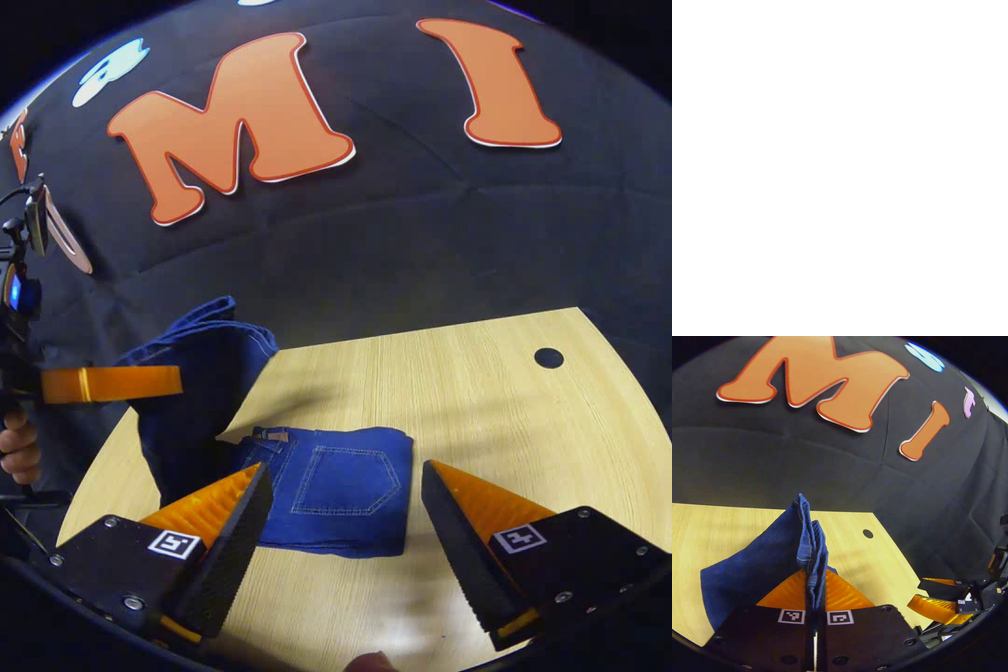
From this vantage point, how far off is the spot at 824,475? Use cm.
43.7 cm
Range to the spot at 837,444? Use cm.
35.4 cm
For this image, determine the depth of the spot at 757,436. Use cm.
25.7 cm
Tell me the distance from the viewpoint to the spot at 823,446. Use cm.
34.6 cm
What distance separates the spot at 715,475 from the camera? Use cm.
28.9 cm
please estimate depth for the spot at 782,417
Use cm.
24.3 cm
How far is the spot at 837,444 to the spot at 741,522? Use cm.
39.7 cm
